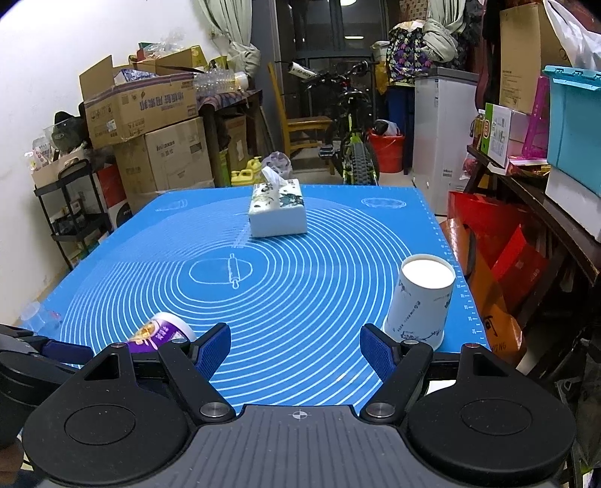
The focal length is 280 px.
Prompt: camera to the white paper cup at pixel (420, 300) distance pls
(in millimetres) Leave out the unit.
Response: 219

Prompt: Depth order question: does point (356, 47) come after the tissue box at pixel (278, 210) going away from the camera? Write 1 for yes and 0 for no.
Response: 1

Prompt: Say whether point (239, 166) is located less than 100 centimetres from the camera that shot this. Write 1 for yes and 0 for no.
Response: 0

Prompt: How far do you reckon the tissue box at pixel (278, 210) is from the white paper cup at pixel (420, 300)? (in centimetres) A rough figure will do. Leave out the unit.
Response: 27

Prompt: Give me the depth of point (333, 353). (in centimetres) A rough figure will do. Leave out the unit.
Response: 26

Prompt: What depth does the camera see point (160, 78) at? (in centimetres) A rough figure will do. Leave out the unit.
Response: 85

